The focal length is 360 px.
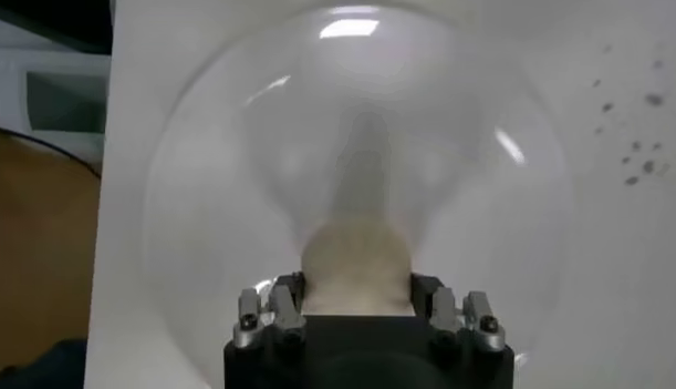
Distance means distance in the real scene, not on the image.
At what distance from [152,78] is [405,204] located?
223 millimetres

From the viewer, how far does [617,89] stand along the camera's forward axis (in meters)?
0.301

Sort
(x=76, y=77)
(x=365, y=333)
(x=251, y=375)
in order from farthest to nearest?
(x=76, y=77) > (x=365, y=333) > (x=251, y=375)

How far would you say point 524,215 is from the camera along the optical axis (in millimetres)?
286

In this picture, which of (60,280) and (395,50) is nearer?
(395,50)

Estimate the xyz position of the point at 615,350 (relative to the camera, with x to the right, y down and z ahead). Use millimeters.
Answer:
(232, 130, 299)

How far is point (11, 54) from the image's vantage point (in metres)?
0.763

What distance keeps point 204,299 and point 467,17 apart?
305 millimetres

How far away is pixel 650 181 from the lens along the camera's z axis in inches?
11.91

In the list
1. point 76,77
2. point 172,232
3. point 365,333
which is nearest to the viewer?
point 365,333

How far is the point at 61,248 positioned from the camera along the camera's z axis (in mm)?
1006

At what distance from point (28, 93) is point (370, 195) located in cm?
87.0

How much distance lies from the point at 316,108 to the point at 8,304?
1214 mm

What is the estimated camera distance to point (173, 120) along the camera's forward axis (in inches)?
10.03

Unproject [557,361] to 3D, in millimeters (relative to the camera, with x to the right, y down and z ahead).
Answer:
(181, 138, 296)

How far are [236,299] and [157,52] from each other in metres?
0.202

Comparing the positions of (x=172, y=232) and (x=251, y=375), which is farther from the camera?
(x=172, y=232)

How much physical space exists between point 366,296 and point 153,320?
0.173m

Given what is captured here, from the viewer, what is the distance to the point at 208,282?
0.271 m

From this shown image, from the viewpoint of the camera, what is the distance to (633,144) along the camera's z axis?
0.990 ft

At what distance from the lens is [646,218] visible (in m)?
0.302

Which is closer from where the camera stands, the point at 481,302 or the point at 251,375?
the point at 251,375

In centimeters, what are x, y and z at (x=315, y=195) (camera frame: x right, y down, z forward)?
(-1.7, 0.1, 28.4)
